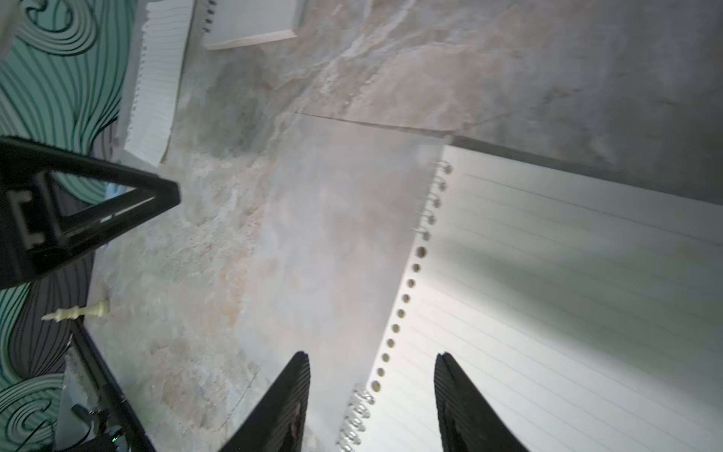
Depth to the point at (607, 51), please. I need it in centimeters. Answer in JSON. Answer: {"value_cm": 12.5}
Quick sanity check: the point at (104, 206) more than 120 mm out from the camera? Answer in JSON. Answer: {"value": true}
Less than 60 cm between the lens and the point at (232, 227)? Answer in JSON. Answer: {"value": true}
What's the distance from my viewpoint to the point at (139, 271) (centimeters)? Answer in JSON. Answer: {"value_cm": 38.4}
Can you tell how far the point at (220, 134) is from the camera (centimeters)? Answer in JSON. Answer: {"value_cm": 29.4}
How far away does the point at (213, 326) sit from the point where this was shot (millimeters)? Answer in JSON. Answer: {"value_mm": 280}
